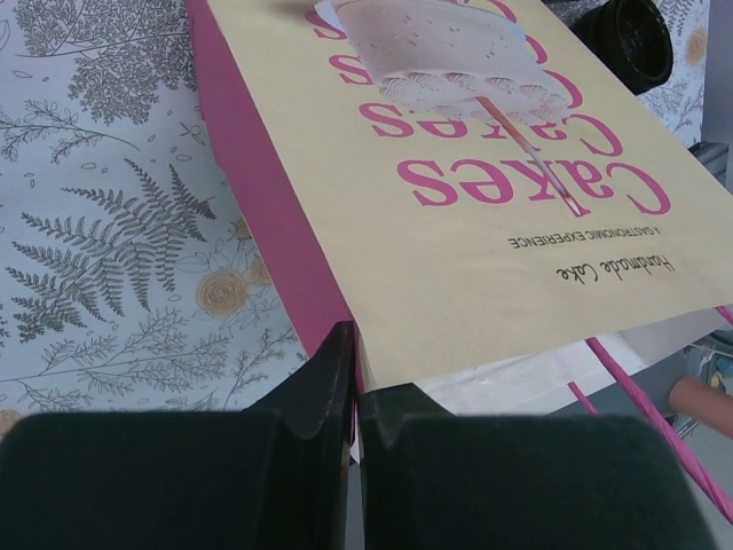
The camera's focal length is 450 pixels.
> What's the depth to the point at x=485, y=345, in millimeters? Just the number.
130
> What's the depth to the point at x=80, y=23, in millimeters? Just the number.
268
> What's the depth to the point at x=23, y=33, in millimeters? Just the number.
258
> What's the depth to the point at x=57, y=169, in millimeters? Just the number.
285
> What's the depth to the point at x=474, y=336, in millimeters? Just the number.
131
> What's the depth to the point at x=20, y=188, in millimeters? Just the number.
279
